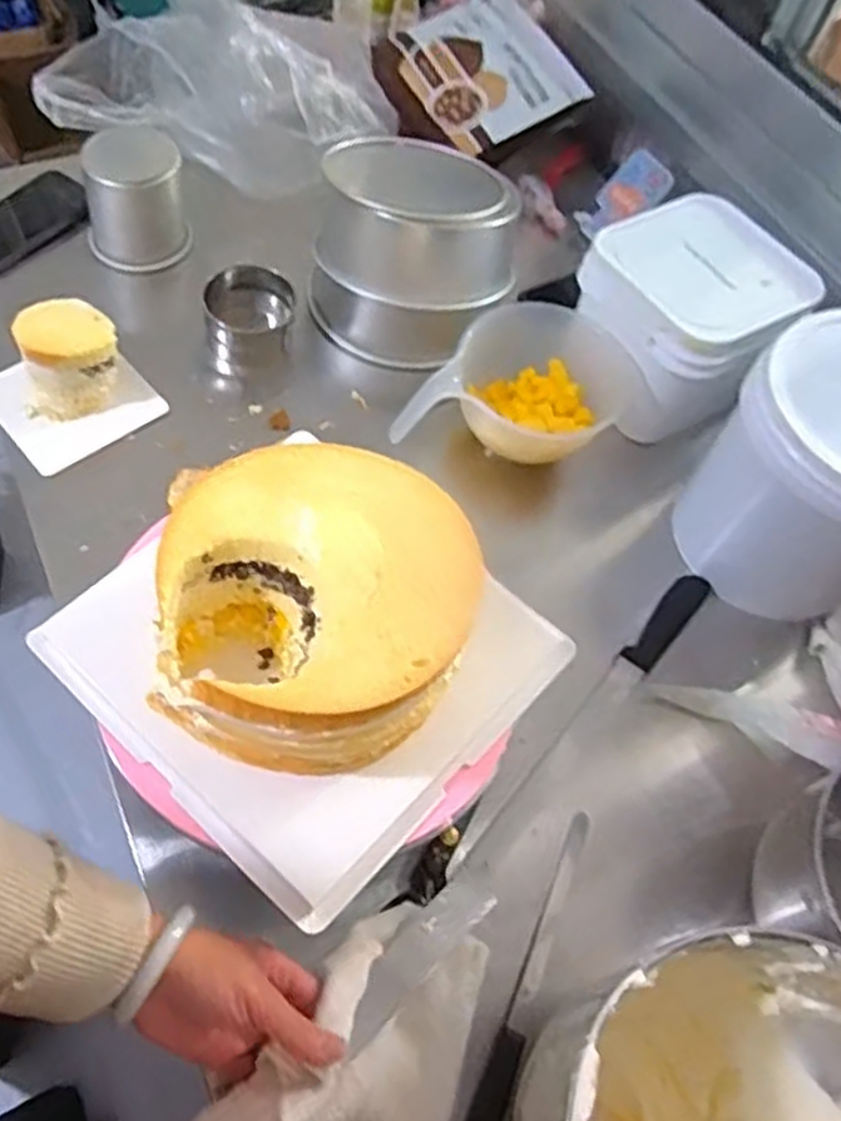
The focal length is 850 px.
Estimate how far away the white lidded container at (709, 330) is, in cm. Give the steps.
Endpoints: (785, 246), (620, 431)
True size ~ 24.0 cm
Size in pixels = sqrt((785 - 620)**2 + (431 - 246)**2) = 248 px
Distance from the camera = focal length * true size / size in pixels = 850 * 24.0 / 248 = 82.3 cm
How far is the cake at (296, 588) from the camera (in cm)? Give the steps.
Endpoints: (156, 602), (480, 602)
True size ~ 20.1 cm
Size in pixels = 480 - 156 = 324 px
Distance from the camera = focal length * true size / size in pixels = 850 * 20.1 / 324 = 52.7 cm
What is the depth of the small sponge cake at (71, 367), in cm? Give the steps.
Endpoints: (65, 298), (65, 420)
True size ~ 11.6 cm
Size in pixels = 420 - 298 = 122 px
Distance from the camera = focal length * true size / size in pixels = 850 * 11.6 / 122 = 80.8 cm
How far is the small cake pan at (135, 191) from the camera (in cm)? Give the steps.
Endpoints: (135, 126), (135, 274)
True size ~ 16.1 cm
Size in pixels = 274 - 126 = 148 px
Distance from the camera = focal length * true size / size in pixels = 850 * 16.1 / 148 = 92.5 cm
